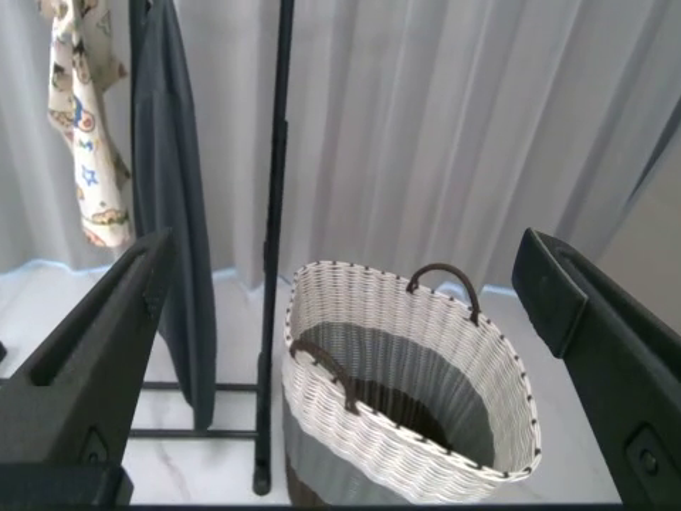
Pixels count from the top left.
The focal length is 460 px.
Seen from the camera, of the spot at (508, 223) and the spot at (10, 134) the further one is the spot at (508, 223).
The extra depth of the spot at (220, 256) over the spot at (240, 94) is 0.3m.
In the real scene, the spot at (487, 209) and the spot at (666, 56) are separated by 0.6m, point to point.
The photo places the spot at (666, 56) at a depth of 1.4m.
Going straight from the spot at (508, 223) to the spot at (240, 94) covers 1.0m.
The estimated depth of the spot at (362, 200) from the camera is 1.5m.
The distance from the camera to the spot at (487, 209) comes out to 1.5m.
